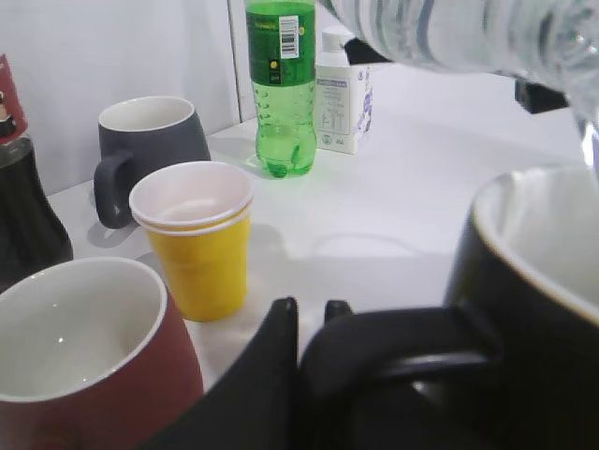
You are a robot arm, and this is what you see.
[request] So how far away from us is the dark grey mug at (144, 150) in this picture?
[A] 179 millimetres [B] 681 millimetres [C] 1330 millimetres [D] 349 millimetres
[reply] [D] 349 millimetres
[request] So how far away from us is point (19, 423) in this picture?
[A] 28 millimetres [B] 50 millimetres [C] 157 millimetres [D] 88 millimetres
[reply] [C] 157 millimetres
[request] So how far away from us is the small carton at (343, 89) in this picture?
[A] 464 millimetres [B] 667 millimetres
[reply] [A] 464 millimetres
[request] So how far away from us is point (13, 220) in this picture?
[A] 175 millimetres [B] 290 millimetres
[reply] [B] 290 millimetres
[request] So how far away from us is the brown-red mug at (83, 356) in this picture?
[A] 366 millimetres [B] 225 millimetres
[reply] [B] 225 millimetres
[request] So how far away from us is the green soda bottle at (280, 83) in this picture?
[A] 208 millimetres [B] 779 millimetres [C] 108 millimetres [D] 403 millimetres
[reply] [D] 403 millimetres
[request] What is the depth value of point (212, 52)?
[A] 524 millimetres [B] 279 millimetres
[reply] [A] 524 millimetres
